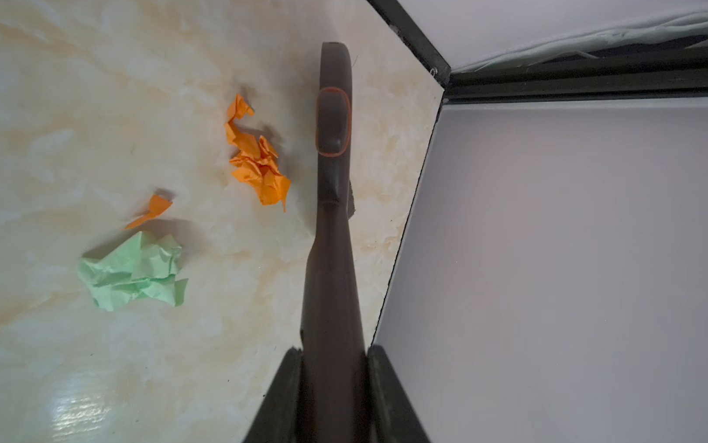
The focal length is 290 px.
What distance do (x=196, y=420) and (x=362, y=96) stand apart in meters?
0.281

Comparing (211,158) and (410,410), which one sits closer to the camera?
(410,410)

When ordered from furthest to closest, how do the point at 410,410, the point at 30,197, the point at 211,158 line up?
the point at 211,158
the point at 30,197
the point at 410,410

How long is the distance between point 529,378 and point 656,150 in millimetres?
237

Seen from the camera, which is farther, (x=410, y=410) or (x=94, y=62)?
(x=94, y=62)

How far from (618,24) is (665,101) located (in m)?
0.081

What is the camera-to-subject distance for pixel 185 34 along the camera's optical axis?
0.518 feet

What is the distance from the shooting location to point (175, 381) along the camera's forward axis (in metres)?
0.205

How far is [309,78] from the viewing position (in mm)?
223

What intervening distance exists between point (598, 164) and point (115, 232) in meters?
0.419

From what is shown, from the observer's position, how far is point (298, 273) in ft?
0.853

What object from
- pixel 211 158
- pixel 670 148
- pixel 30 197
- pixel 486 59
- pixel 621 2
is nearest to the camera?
pixel 30 197

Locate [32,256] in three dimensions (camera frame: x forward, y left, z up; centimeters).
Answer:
(13.7, 16.1, -1.7)

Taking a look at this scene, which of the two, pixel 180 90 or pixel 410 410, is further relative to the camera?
pixel 180 90

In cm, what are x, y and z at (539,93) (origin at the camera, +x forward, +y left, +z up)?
(33.4, -20.7, 13.6)

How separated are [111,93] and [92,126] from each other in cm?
1.9

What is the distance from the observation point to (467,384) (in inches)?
14.21

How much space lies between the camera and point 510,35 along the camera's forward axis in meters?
0.321

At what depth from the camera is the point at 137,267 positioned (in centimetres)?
15.9

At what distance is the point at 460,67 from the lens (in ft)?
1.276

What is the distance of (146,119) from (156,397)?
171mm

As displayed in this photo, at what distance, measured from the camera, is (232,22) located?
6.84 inches

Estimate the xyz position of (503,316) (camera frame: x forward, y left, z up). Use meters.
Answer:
(0.348, -0.163, -0.096)
